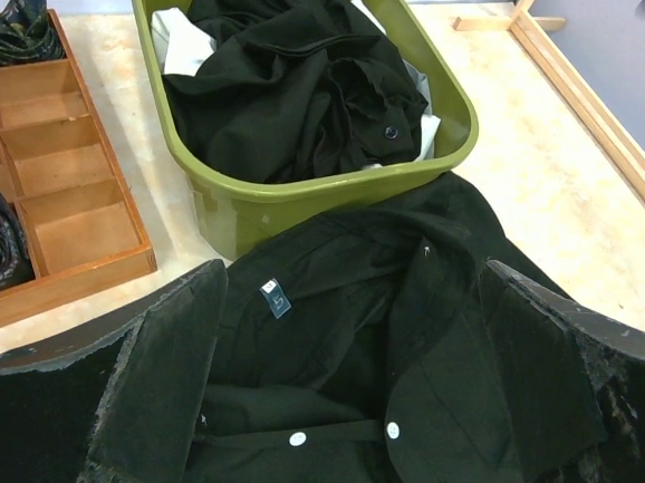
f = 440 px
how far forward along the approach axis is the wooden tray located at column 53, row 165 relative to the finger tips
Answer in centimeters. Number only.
24.8

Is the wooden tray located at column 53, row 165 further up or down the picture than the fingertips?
Up

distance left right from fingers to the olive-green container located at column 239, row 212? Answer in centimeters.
left by 8.9

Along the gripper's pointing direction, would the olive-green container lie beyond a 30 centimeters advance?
No

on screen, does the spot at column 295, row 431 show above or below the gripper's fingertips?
Below

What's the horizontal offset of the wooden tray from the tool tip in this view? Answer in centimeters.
left by 31.6

